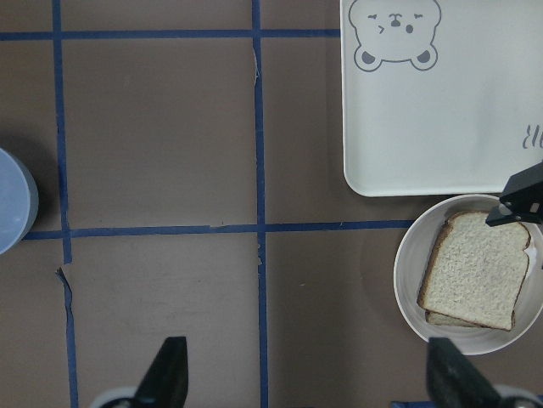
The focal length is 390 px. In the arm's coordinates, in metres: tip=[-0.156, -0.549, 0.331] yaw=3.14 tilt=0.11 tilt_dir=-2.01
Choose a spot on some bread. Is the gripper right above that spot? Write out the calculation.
Bread: at (478, 263)
Going straight down, the gripper lands at: (273, 248)
Offset right in the picture ≈ 0.244 m
Offset up in the picture ≈ -0.019 m
Picture right, in the arm's axes = (cos(yaw), sin(yaw)) = (cos(3.14), sin(3.14)) = (-1.000, 0.002)
Picture up, in the arm's axes = (-sin(yaw), cos(yaw)) = (-0.002, -1.000)
Move = offset right × picture right + offset up × picture up = 0.244 × (-1.000, 0.002) + (-0.019) × (-0.002, -1.000) = (-0.244, 0.019) m
Goal = tip + move = (-0.156, -0.549) + (-0.244, 0.019) = (-0.400, -0.530) m
Length of the move = √((-0.244)² + 0.019²) = 0.245 m
Lined up (within 0.02 m)? 0.245 ≥ 0.02, so no
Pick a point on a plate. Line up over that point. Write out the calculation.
Plate: at (473, 340)
Going straight down, the gripper lands at: (273, 248)
Offset right in the picture ≈ 0.252 m
Offset up in the picture ≈ -0.122 m
Picture right, in the arm's axes = (cos(yaw), sin(yaw)) = (cos(3.14), sin(3.14)) = (-1.000, 0.002)
Picture up, in the arm's axes = (-sin(yaw), cos(yaw)) = (-0.002, -1.000)
Move = offset right × picture right + offset up × picture up = 0.252 × (-1.000, 0.002) + (-0.122) × (-0.002, -1.000) = (-0.252, 0.123) m
Goal = tip + move = (-0.156, -0.549) + (-0.252, 0.123) = (-0.408, -0.426) m
Length of the move = √((-0.252)² + 0.123²) = 0.280 m
Lined up before moving (within 0.02 m)? 0.280 ≥ 0.02, so no
